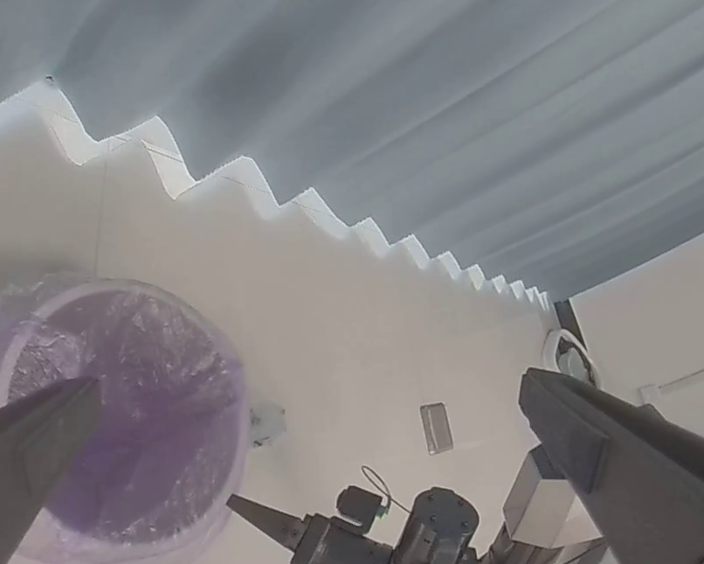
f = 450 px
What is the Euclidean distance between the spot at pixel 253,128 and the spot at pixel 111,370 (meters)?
approx. 0.475 meters
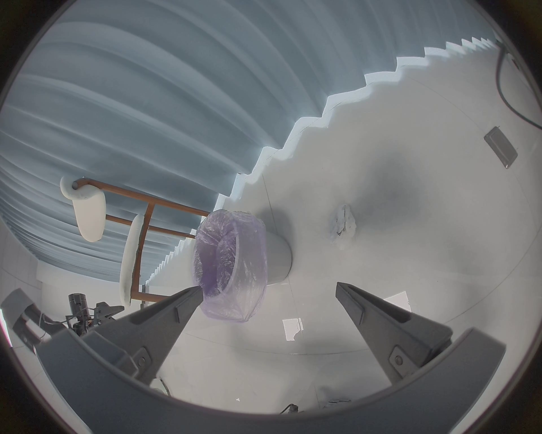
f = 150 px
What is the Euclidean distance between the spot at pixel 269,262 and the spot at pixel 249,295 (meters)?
approx. 0.104 meters
